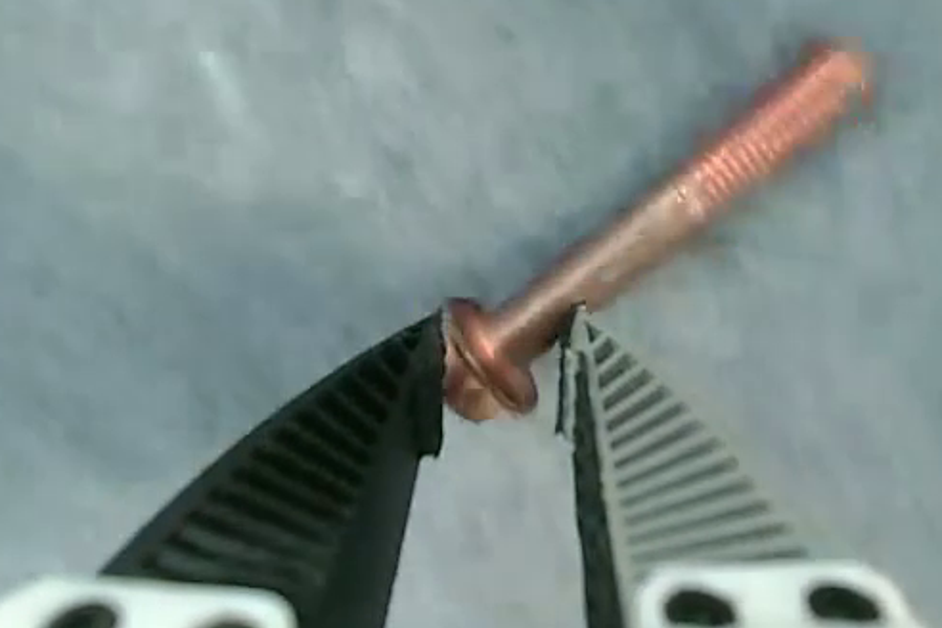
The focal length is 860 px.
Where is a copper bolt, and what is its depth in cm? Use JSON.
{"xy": [793, 113], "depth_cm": 11.7}
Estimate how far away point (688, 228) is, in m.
0.124
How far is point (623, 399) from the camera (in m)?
0.106
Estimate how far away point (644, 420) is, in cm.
10.2
